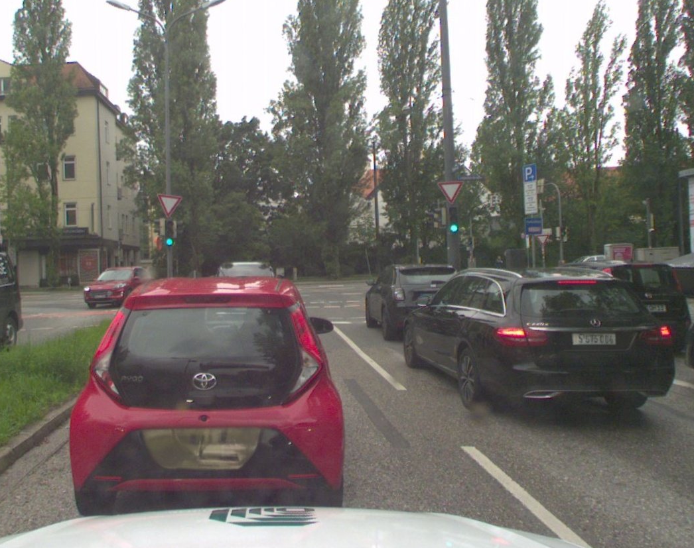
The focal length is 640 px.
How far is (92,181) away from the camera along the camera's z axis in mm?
56702

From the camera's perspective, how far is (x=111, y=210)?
202 feet

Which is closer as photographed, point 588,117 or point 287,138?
point 287,138

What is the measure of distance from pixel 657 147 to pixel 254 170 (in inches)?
1485

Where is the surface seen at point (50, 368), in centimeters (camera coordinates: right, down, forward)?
(-348, 108, 707)

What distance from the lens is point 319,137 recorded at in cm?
5199

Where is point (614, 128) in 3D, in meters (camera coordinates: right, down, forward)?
(23.64, -13.09, 62.69)

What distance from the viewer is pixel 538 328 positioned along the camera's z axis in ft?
20.5

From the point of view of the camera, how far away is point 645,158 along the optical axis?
2705 inches

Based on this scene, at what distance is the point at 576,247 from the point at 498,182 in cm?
1067

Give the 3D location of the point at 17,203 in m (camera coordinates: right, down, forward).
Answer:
(-25.42, -5.34, 46.09)

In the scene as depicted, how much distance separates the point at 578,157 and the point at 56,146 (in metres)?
47.0

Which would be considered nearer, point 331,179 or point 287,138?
point 287,138

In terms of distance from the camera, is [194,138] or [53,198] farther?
[194,138]

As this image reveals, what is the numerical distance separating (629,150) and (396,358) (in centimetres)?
6212

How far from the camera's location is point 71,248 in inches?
2223

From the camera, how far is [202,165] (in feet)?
166

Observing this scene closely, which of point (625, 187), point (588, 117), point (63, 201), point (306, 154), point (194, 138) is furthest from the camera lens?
point (625, 187)

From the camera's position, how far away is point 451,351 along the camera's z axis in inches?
308

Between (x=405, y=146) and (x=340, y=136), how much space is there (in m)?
12.9

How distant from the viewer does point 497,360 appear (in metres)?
6.34

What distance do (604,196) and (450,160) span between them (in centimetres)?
2133

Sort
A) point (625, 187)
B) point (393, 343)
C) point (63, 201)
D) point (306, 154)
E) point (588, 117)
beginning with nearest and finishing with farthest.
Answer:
point (393, 343), point (306, 154), point (63, 201), point (588, 117), point (625, 187)
